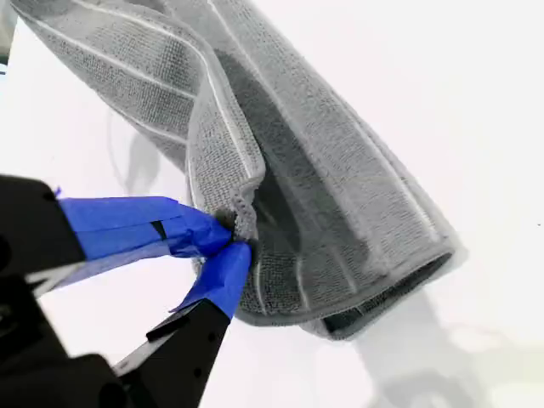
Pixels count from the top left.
(1) Tell me the distance from the viewpoint to the surface at (490,215).
A: 0.331 metres
B: 0.166 metres
Solution: B
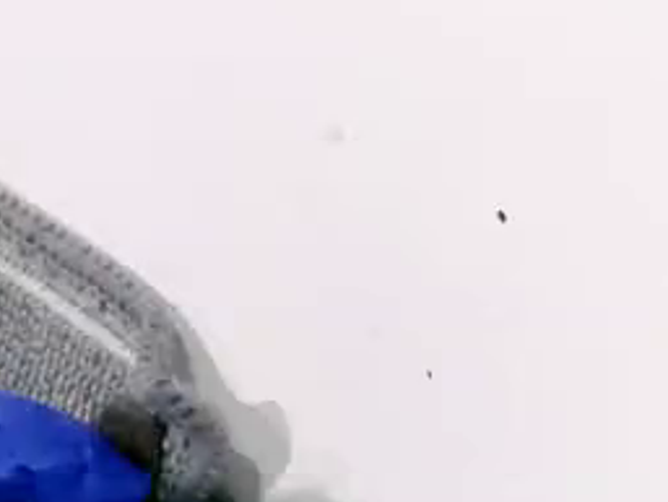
(2) Tell me the distance from the viewpoint to the surface at (113,152).
A: 0.324 metres
B: 0.150 metres
Solution: B
